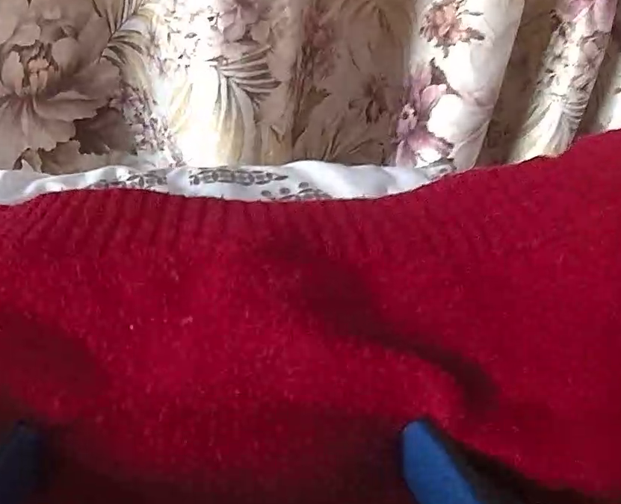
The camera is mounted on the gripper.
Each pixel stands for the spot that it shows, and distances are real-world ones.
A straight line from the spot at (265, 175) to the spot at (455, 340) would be 14.0 centimeters long.
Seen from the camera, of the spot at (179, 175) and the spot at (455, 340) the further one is the spot at (179, 175).
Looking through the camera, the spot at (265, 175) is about 23.6 centimeters away.
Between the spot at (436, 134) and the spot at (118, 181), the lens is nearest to the spot at (118, 181).
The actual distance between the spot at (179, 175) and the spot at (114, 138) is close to 23.3 centimeters.
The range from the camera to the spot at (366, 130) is 49.7 centimeters.
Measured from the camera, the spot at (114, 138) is 41.5 centimeters away.
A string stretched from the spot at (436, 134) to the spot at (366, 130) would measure 13.6 centimeters.
